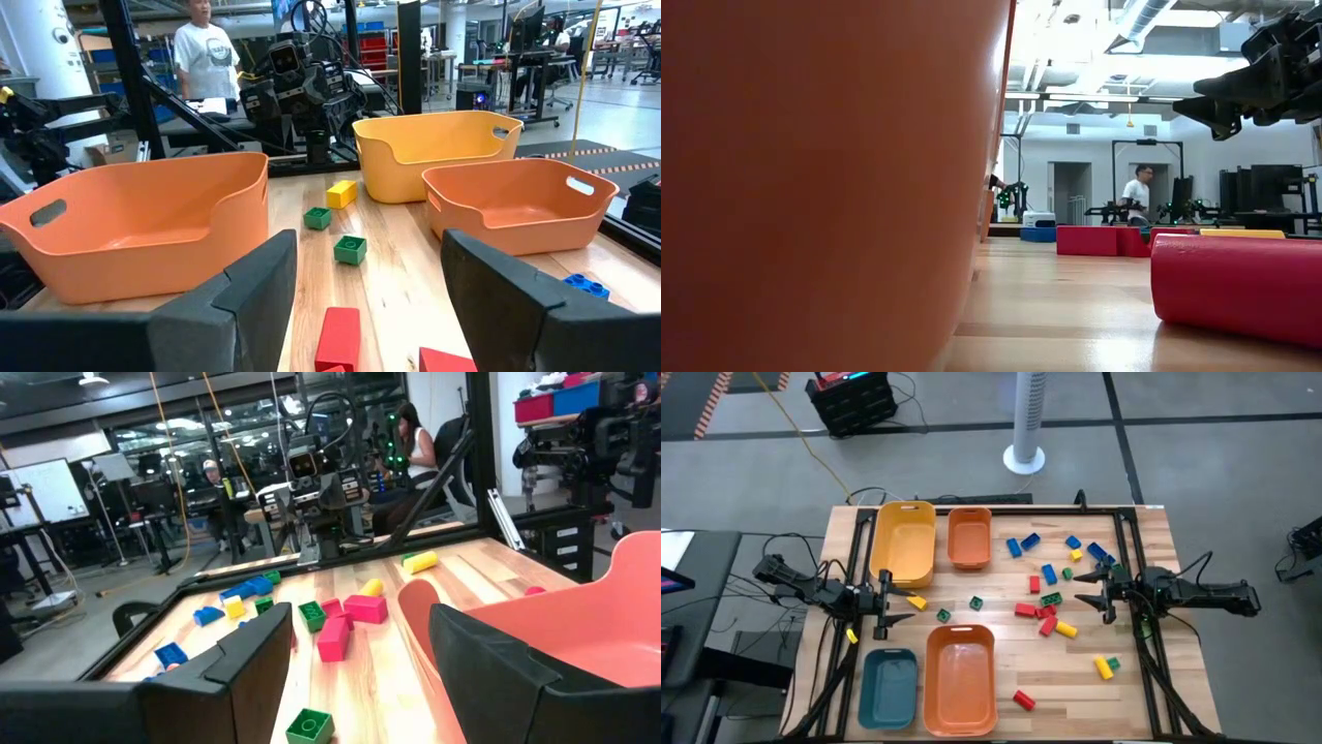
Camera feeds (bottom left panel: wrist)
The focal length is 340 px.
Operator: What's the depth of the green block located at (308, 727) in this frame? No need to be exact. Tell me briefly.
Robot: Roughly 31 centimetres from the viewpoint.
Operator: Horizontal and vertical move so the jaws point at the green block located at (308, 727)? No need to be exact. Answer in a sentence.
Robot: The move is 3 centimetres to the left and 19 centimetres down.
